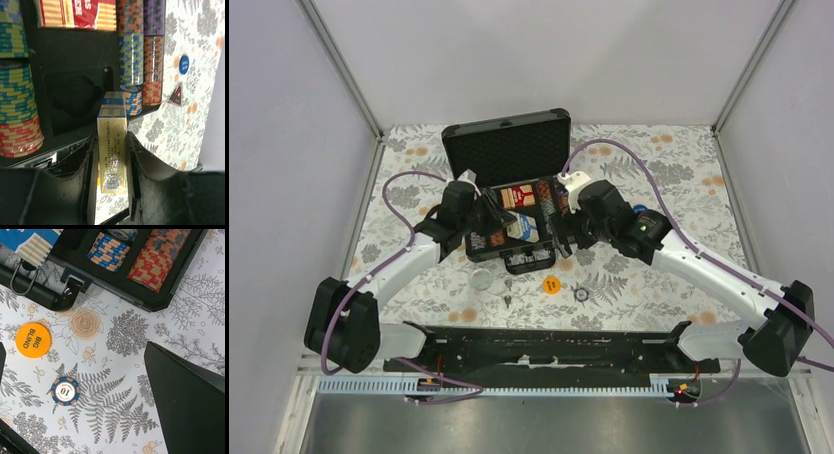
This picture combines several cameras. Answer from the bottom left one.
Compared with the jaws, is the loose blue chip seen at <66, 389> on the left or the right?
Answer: Left
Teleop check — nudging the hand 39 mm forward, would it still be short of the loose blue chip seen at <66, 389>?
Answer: Yes
